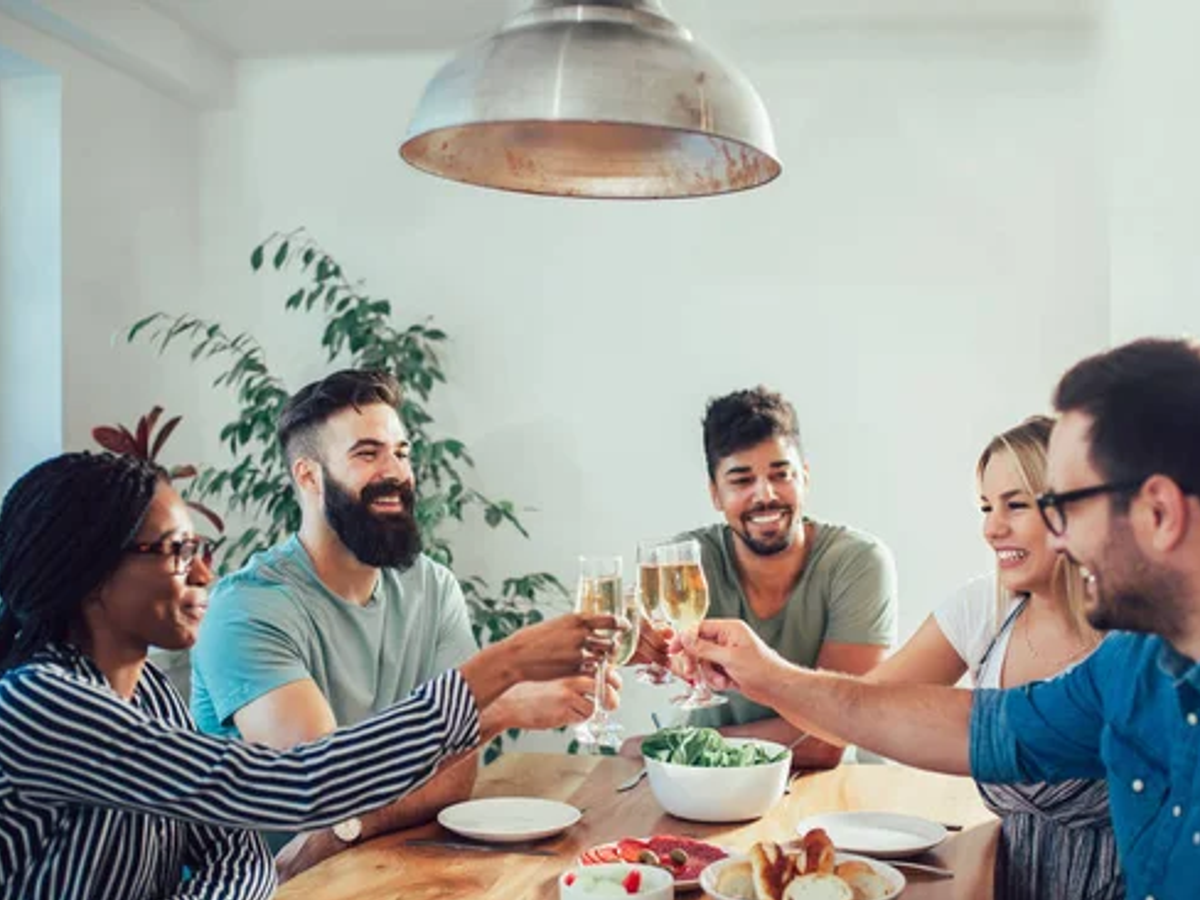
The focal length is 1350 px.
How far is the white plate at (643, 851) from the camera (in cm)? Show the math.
Endpoints: (577, 862), (727, 854)
Actual size ≈ 18.6 cm
Size in pixels = √((727 − 577)² + (862 − 854)²) = 150 px
Distance = focal length × actual size ÷ size in pixels = 1350 × 18.6 ÷ 150 = 167.4 cm
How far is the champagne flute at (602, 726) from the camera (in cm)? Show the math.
Endpoints: (609, 556), (605, 750)
Actual size ≈ 26.6 cm
Size in pixels = √((609 − 605)² + (750 − 556)²) = 194 px
Distance = focal length × actual size ÷ size in pixels = 1350 × 26.6 ÷ 194 = 185.1 cm
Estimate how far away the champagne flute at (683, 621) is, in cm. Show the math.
Endpoints: (676, 541), (701, 709)
Actual size ≈ 26.6 cm
Size in pixels = √((701 − 676)² + (709 − 541)²) = 170 px
Distance = focal length × actual size ÷ size in pixels = 1350 × 26.6 ÷ 170 = 211.2 cm
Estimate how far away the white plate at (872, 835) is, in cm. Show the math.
Endpoints: (797, 829), (947, 837)
Actual size ≈ 22.0 cm
Size in pixels = √((947 − 797)² + (837 − 829)²) = 150 px
Distance = focal length × actual size ÷ size in pixels = 1350 × 22.0 ÷ 150 = 198.0 cm
